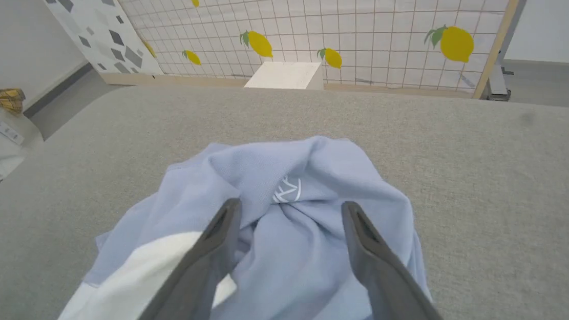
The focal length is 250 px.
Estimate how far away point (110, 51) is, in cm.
121.8
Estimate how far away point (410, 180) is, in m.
0.23
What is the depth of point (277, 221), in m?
0.17
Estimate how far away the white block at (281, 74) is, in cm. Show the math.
Real span ≈ 23.7 cm
Opposite edges: (254, 74), (322, 76)
Span in the image = √((322 - 254)² + (76 - 74)²) = 68 px
Distance = focal length · real span / span in the image = 250 · 23.7 / 68 = 87.1 cm
